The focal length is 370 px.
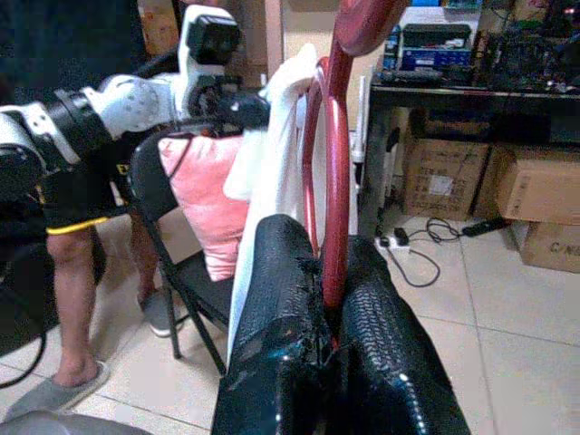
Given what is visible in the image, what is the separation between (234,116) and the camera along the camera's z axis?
0.38 meters

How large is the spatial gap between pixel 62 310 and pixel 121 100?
0.87 metres

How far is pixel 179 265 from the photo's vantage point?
951mm

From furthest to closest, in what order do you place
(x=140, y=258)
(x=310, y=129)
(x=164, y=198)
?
1. (x=140, y=258)
2. (x=164, y=198)
3. (x=310, y=129)

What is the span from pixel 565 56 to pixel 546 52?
74 mm

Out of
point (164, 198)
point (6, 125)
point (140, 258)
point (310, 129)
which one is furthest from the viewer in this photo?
point (140, 258)

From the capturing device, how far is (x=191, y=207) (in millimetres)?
842

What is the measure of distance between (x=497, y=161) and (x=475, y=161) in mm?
77

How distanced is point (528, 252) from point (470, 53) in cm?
76.4

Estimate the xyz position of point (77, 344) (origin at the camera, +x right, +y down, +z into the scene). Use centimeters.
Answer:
(-59.9, 37.0, 102.2)

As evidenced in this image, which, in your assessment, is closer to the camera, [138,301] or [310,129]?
[310,129]

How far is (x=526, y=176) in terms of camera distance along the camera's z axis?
1186mm

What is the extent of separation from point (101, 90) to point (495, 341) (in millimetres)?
1161

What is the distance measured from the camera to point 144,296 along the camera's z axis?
4.177 feet

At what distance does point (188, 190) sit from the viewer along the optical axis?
0.83 meters

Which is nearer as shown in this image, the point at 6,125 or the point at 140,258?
the point at 6,125

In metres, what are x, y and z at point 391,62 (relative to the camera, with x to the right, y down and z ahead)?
(0.359, -0.536, 1.297)

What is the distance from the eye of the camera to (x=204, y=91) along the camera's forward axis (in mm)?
393

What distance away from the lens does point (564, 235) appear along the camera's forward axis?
1.21 m

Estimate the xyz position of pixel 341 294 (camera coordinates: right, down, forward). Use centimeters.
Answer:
(0.9, 1.5, 6.6)

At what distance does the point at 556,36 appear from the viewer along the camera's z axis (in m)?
1.24

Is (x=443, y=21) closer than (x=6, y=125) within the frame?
No

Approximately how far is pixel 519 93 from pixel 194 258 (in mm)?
1064
